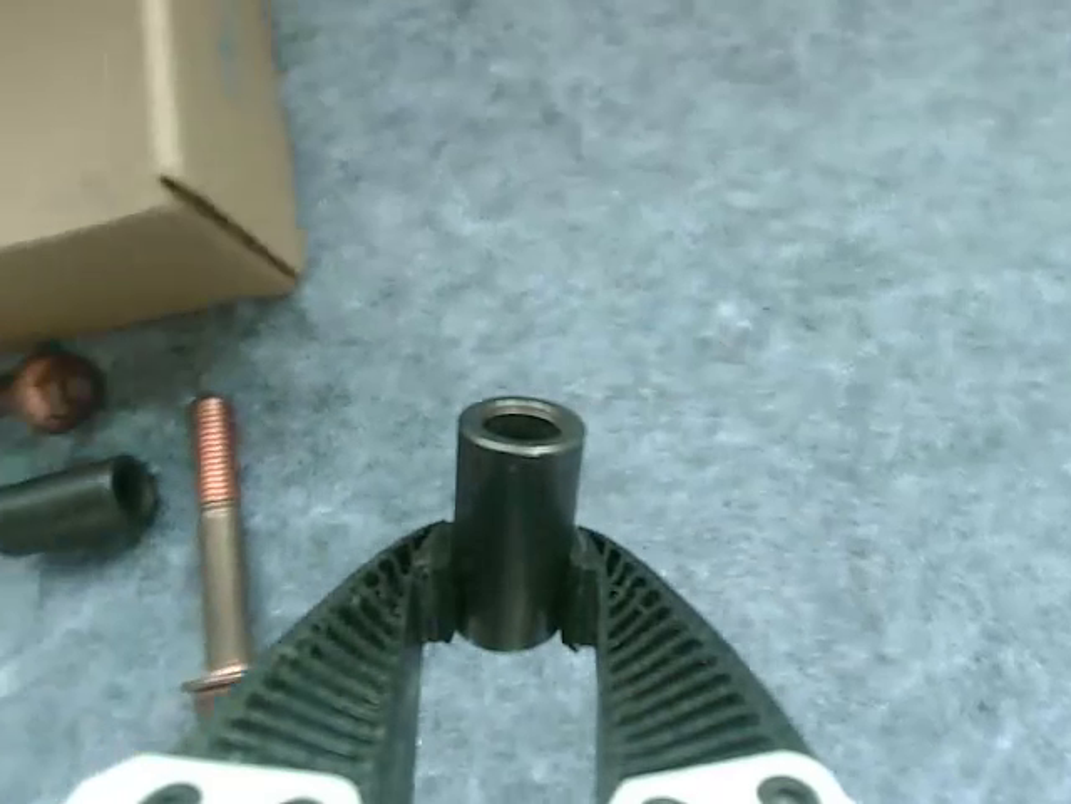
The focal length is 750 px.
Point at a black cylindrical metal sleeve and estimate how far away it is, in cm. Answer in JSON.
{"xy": [519, 444], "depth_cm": 10.4}
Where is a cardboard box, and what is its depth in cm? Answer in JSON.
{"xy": [146, 185], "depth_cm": 14.1}
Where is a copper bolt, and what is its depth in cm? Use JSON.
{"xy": [228, 644], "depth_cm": 16.9}
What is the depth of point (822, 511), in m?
0.169
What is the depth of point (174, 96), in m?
0.141
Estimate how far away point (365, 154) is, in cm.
19.6
